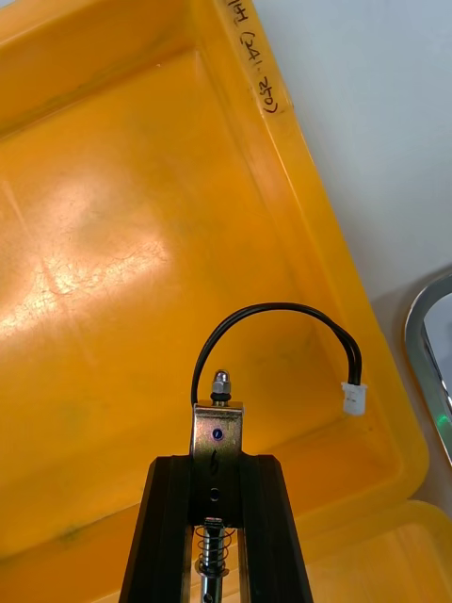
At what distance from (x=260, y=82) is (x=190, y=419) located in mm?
215

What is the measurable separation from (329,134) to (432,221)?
93 mm

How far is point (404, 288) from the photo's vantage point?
0.26 metres

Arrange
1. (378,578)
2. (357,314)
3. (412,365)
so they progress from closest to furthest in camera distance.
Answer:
1. (357,314)
2. (412,365)
3. (378,578)

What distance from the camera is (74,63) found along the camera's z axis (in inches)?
8.16

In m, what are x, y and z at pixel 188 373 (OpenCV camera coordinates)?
(-0.020, 0.057, 0.260)

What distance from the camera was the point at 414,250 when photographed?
252mm

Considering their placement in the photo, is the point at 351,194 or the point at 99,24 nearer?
the point at 99,24

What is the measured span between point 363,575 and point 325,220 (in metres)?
0.28

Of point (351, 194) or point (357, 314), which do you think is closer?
point (357, 314)

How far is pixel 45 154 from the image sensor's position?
24.2 cm

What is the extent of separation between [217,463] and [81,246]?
19.2cm

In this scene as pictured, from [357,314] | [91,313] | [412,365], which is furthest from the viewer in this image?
[91,313]

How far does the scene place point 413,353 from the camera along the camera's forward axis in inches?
9.05

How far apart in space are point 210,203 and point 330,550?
0.22 meters

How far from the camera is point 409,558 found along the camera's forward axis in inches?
10.92

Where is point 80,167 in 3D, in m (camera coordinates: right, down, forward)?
(-0.090, -0.083, 0.243)

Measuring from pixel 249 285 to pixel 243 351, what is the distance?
0.152 ft

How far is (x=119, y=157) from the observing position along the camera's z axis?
0.797 feet

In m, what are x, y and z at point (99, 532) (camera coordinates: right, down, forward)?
(-0.085, 0.174, 0.264)

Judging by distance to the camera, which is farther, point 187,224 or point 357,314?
point 187,224

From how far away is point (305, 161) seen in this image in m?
0.18

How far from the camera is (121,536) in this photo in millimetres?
250
